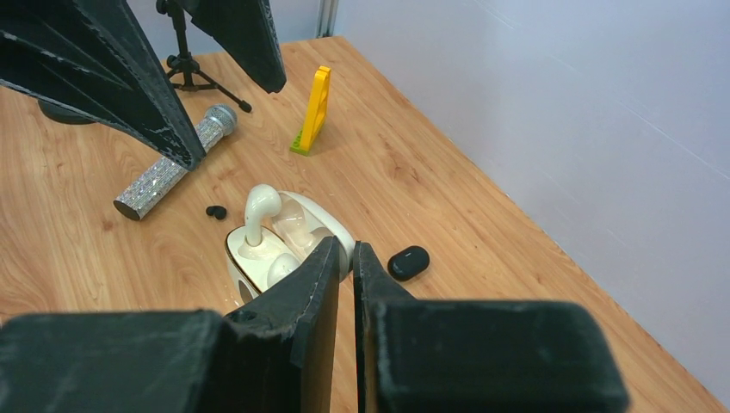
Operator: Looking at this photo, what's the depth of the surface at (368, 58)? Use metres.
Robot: 0.854 m, roughly.
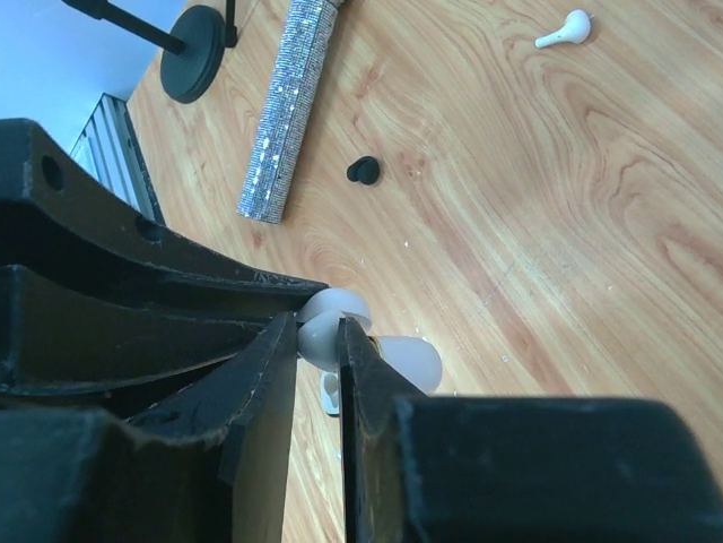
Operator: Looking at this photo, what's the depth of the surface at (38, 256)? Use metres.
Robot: 0.103 m, roughly.
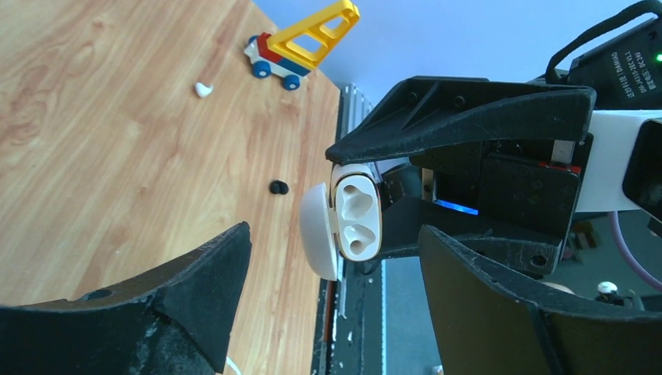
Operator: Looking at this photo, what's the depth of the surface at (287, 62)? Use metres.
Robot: 0.524 m, roughly.
